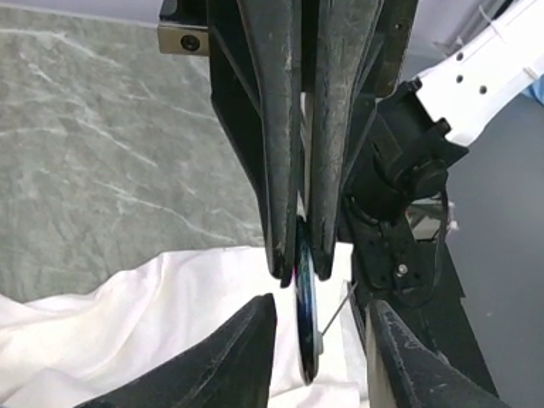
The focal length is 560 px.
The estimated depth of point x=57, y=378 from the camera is 32.8 centimetres.
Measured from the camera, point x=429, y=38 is 80.1 centimetres away.
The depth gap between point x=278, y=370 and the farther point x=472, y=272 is 13.4 centimetres.
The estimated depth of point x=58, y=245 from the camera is 46.4 centimetres.
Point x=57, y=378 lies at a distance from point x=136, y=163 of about 24.6 centimetres.
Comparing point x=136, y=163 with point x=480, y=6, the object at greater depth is point x=480, y=6.
